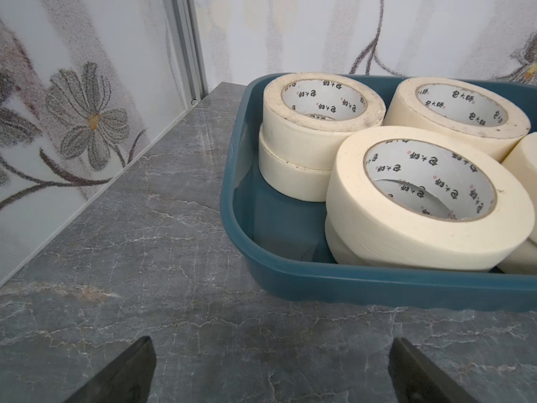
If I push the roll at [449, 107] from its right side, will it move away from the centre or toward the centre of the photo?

Toward the centre

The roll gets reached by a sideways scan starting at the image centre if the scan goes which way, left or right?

Right

